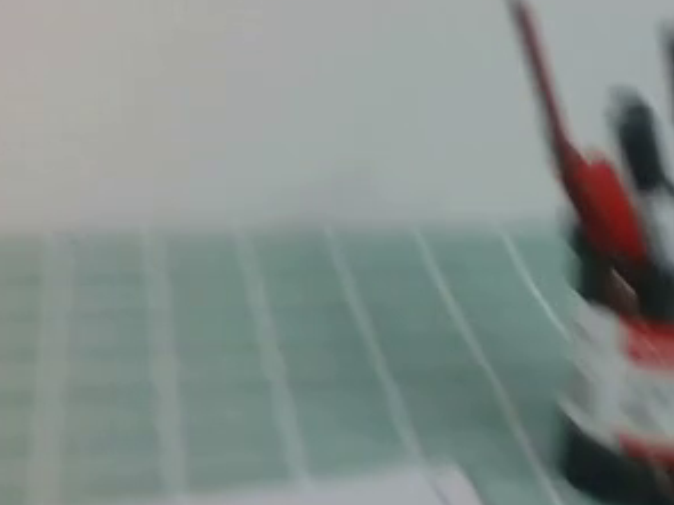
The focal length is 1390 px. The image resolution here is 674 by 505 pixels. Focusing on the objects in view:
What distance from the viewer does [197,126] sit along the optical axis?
772 mm

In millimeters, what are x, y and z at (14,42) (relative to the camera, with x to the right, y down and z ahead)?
(-164, -108, 745)

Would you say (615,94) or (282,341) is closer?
(282,341)

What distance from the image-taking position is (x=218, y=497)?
533mm

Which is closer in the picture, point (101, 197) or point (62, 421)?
point (62, 421)

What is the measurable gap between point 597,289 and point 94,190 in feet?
1.179

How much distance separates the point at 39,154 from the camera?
77.0 centimetres

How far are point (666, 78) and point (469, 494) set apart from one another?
0.345 meters

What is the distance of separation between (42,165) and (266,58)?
0.133 metres

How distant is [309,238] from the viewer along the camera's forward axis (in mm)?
786

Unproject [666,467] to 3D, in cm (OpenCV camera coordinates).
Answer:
(12.3, 8.1, 51.1)

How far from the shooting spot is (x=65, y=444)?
571 mm

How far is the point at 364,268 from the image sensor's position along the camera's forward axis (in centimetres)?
74.9

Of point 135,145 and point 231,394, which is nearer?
point 231,394

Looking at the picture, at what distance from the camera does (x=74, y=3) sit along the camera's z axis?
74.0 cm

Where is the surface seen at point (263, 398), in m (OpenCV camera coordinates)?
(-0.032, 0.064, 0.609)

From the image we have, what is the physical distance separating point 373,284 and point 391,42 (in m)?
0.137

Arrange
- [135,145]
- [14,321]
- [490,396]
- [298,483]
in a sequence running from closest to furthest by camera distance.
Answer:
[298,483] → [490,396] → [14,321] → [135,145]

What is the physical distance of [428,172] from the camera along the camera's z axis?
2.615ft

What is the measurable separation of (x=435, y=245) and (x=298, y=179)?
0.281ft

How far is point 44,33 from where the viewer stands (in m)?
0.744

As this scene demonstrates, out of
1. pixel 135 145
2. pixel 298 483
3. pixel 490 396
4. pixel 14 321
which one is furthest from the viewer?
pixel 135 145

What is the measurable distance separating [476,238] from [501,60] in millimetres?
102
